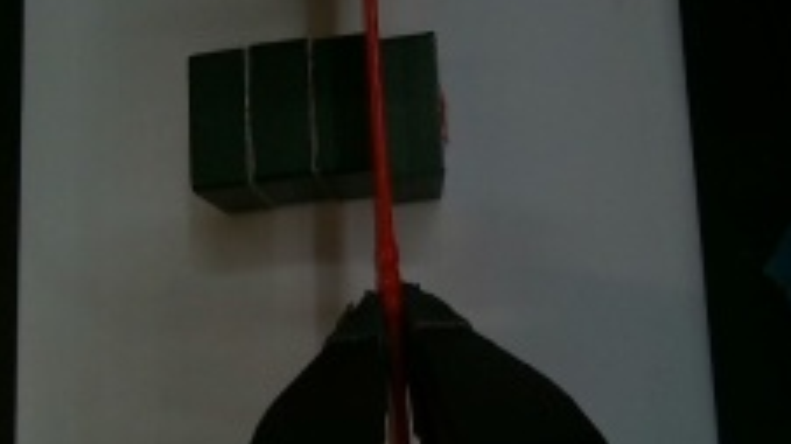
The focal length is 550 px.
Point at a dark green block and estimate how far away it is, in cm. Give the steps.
Location: (278, 71)
Edge pixels: (253, 124), (309, 119)
Size in pixels = √((309 − 253)² + (124 − 119)²) = 56 px
Physical size ≈ 1.6 cm
Depth = focal length × physical size / size in pixels = 550 × 1.6 / 56 = 15.7 cm
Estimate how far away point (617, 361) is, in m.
0.178
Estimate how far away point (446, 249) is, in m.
0.184
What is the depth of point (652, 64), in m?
0.183
